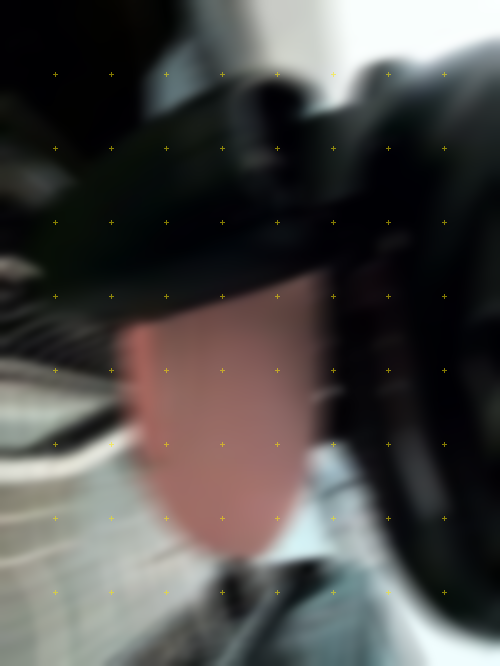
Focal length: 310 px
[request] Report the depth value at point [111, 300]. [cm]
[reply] 7.0
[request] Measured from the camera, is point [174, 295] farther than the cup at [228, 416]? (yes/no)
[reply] No.
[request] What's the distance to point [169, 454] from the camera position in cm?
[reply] 10.1
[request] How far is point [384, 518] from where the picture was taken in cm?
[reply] 4.8
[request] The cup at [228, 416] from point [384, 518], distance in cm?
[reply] 4.9
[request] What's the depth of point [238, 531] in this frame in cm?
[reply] 9.9
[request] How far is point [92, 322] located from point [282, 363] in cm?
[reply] 5.2
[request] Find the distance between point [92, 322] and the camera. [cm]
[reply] 8.5
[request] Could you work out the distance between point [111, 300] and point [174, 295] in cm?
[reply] 1.5
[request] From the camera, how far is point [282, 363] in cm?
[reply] 8.3
